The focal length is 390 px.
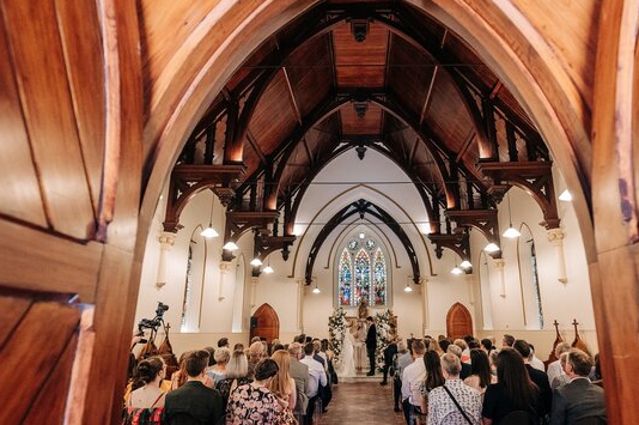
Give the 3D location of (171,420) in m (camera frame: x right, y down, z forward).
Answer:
(-0.97, 1.41, 2.66)

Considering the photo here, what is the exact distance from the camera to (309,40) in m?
7.04

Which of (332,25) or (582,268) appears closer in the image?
(582,268)

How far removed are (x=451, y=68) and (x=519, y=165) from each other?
2265 mm

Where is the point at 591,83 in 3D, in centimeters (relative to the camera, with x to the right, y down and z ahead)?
(80, -37, 106)

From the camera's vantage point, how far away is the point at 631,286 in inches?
31.9

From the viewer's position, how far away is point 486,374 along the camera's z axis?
3017 millimetres

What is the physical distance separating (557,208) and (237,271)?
29.3ft

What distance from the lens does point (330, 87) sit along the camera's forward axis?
10328 millimetres

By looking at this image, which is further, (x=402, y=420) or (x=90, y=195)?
(x=402, y=420)

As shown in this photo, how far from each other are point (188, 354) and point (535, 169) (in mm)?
5394

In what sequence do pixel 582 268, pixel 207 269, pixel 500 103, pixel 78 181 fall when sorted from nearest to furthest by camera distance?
pixel 78 181, pixel 582 268, pixel 500 103, pixel 207 269

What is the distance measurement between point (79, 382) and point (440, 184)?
11772mm

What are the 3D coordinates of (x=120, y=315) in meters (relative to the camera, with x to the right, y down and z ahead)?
(-0.52, 0.28, 1.08)

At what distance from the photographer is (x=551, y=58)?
1121 mm

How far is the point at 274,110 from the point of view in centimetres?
899

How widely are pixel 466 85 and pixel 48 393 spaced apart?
23.8 ft

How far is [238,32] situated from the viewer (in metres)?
1.44

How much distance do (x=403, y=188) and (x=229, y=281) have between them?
6.61 metres

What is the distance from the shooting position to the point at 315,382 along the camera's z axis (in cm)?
504

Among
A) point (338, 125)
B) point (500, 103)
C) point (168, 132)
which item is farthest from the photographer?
point (338, 125)

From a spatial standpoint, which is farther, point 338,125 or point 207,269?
point 338,125

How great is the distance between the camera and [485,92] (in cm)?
661
